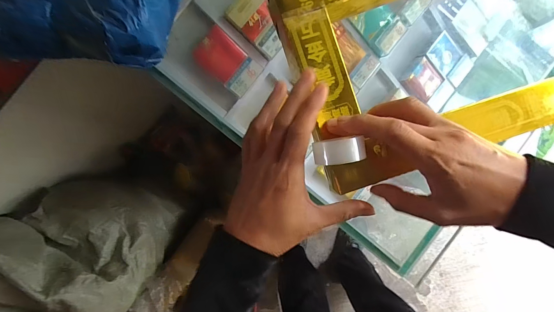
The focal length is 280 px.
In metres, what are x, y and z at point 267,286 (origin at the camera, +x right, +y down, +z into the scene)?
(-0.041, 0.552, 1.201)

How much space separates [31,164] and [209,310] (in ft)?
2.383

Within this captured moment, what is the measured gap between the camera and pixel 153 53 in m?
0.266

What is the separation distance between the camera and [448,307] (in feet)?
3.784

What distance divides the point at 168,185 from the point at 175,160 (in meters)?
0.114

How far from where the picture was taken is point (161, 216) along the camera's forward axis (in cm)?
89.4

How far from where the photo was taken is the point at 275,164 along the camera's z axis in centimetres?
24.1

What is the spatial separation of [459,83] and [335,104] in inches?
14.90

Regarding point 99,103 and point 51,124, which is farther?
point 99,103

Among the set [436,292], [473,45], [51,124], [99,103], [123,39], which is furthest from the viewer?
[436,292]

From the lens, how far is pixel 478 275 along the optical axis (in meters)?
1.163

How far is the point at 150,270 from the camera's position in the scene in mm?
841

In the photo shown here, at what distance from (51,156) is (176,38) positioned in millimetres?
603

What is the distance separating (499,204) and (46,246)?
860 mm

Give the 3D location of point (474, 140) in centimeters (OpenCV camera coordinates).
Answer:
(14.9, -1.1, 21.3)

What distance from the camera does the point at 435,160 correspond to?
0.207 m

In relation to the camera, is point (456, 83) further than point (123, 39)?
Yes

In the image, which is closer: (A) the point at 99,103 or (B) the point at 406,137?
(B) the point at 406,137

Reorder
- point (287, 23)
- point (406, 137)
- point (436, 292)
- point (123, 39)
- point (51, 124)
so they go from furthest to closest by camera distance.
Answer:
point (436, 292) → point (51, 124) → point (287, 23) → point (123, 39) → point (406, 137)

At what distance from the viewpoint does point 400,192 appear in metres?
0.248

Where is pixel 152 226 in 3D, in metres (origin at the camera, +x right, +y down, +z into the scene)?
(-0.372, 0.211, 0.846)

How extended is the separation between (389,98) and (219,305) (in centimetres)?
41.5

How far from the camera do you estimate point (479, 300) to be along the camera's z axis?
1.147 meters
